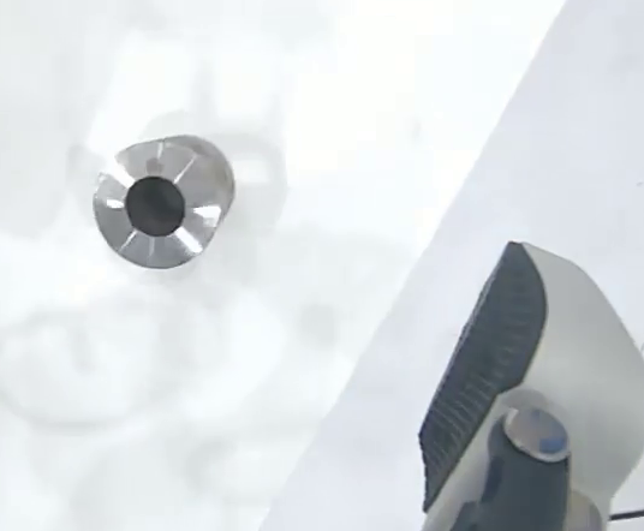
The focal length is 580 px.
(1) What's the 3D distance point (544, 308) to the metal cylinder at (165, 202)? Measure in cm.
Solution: Somewhere around 12.0 cm.
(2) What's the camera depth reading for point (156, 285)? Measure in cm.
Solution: Estimated at 22.9 cm.
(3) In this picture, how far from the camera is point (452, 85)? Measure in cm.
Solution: Its depth is about 21.2 cm.
